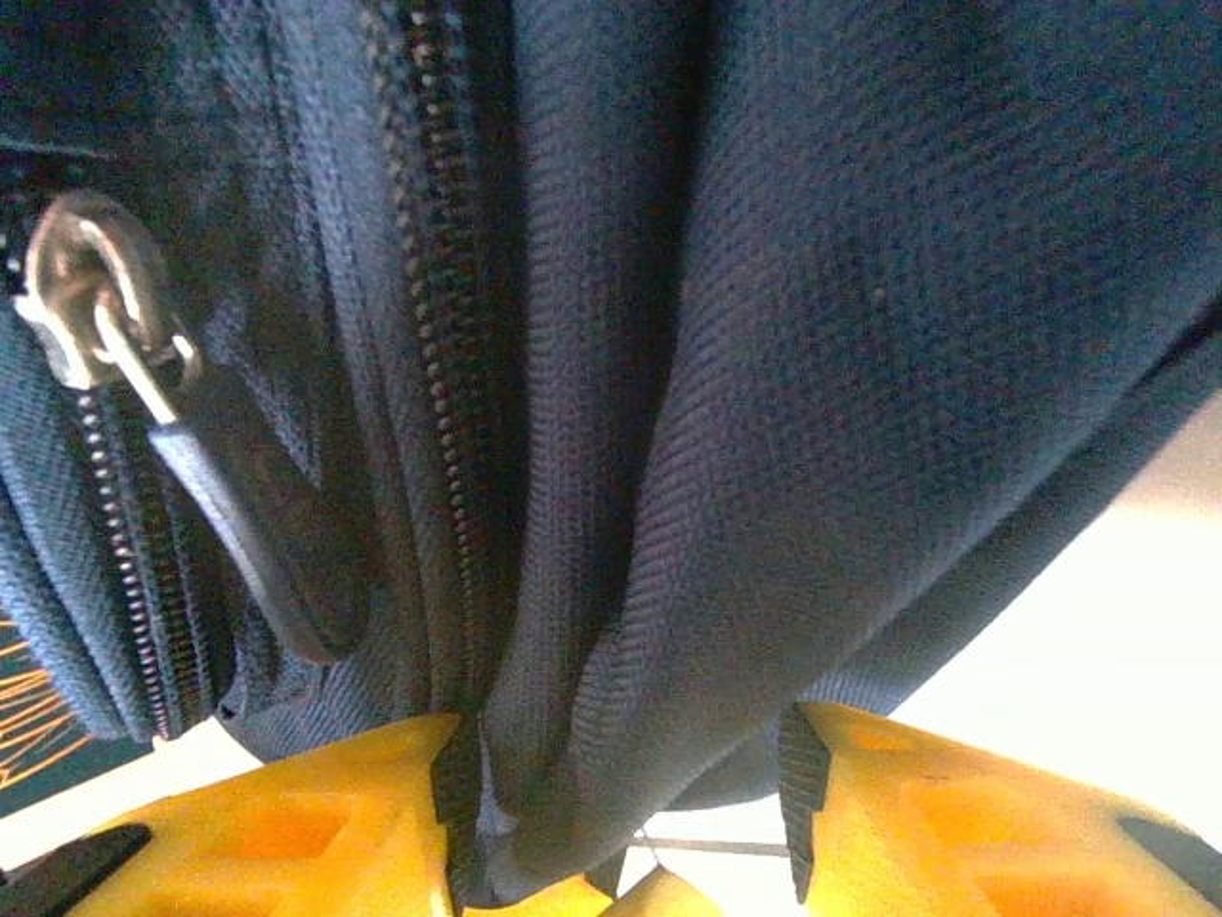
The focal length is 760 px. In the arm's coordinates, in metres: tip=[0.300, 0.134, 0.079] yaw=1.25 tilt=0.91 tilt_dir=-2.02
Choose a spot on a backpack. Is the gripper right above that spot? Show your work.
Backpack: pixel (757, 476)
Where the gripper would land: (627, 745)
Error right in the image ~ 0.018 m
Error up in the image ~ 0.041 m
Image right, in the arm's axes = (cos(yaw), sin(yaw)) = (cos(1.25), sin(1.25)) = (0.315, 0.949)
Image up, in the arm's axes = (-sin(yaw), cos(yaw)) = (-0.949, 0.315)
Move = error right * image right + error up * image up = 0.018 * (0.315, 0.949) + 0.041 * (-0.949, 0.315) = (-0.033, 0.030) m
Goal = tip + move = (0.300, 0.134) + (-0.033, 0.030) = (0.267, 0.164) m
Distance to move = sqrt((-0.033)**2 + 0.030**2) = 0.045 m
Lined up (within 0.02 m)? 0.045 >= 0.02, so no
